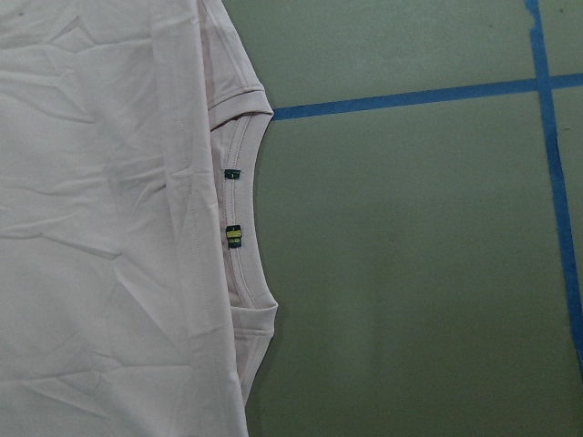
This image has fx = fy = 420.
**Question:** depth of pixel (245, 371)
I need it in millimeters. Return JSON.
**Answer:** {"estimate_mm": 328}

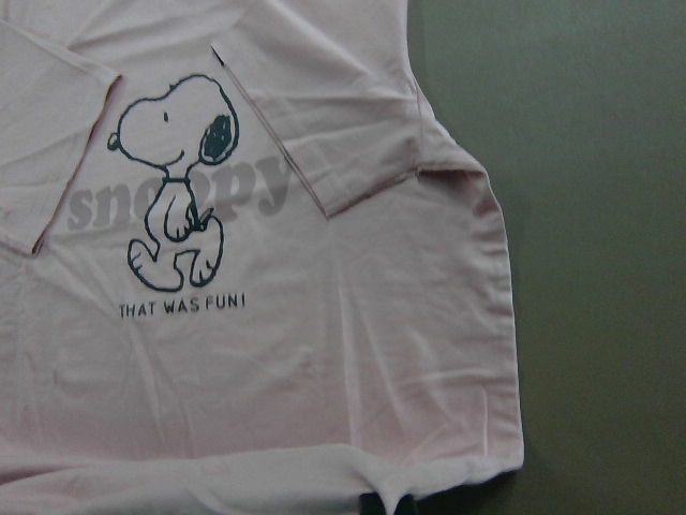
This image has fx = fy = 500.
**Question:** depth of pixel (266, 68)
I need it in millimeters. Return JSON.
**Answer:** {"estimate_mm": 382}

